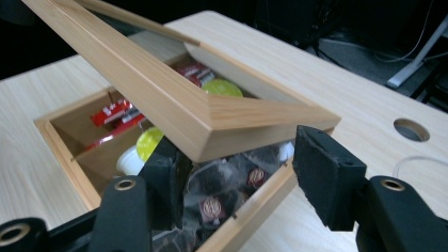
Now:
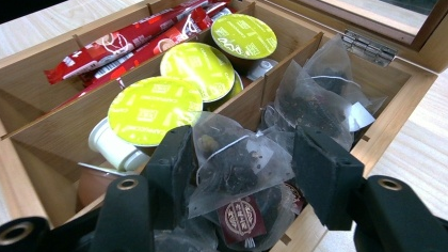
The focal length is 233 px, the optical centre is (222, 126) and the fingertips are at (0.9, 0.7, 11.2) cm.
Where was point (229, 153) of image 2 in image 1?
[207, 172]
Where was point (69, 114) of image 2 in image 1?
[109, 146]
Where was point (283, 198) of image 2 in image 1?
[237, 198]
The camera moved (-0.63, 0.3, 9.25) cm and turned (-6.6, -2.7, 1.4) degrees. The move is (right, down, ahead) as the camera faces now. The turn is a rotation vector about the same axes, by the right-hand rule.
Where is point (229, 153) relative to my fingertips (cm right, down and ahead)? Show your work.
Same point in image 1: (207, 172)
Lens distortion: small
Corrected for the turn = (207, 172) rotated by (6.6, 2.7, -1.4) degrees = (219, 145)
Disparity in x = 219 - 229 = -10 px
Pixels from centre = 219 - 222 = -3 px
Depth = (focal length * move right - pixels from centre * move ahead) / disparity = (233 * (-0.63) - (-3) * 9.25) / (-10) = (-146.79 - (-27.75)) / (-10) = -119.04 / (-10) = 11.9 cm
Right of the camera = (x - centre x) * depth / focal length = (229 - 222) * 11.9 / 233 = 0.4 cm
Down from the camera = (y - centre y) * depth / focal length = (153 - 126) * 11.9 / 233 = 1.4 cm
From the fingertips = (right, down, depth) - fingertips = (0.4, 1.4, 11.9) - (0.9, 0.7, 11.2) = (-0.5, 0.7, 0.7) cm
Between the fingers? yes
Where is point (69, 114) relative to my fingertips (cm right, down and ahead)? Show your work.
Same point in image 1: (109, 146)
Lens distortion: small
Corrected for the turn = (109, 146) rotated by (6.6, 2.7, -1.4) degrees = (123, 122)
Disparity in x = 123 - 69 = 54 px
Pixels from centre = 123 - 222 = -99 px
Depth = (focal length * move right - pixels from centre * move ahead) / disparity = (233 * (-0.63) - (-99) * 9.25) / 54 = (-146.79 - (-915.75)) / 54 = 768.96 / 54 = 14.2 cm
Right of the camera = (x - centre x) * depth / focal length = (69 - 222) * 14.2 / 233 = -9.3 cm
Down from the camera = (y - centre y) * depth / focal length = (114 - 126) * 14.2 / 233 = -0.7 cm
From the fingertips = (right, down, depth) - fingertips = (-9.3, -0.7, 14.2) - (0.9, 0.7, 11.2) = (-10.2, -1.4, 3.0) cm
Between the fingers? no
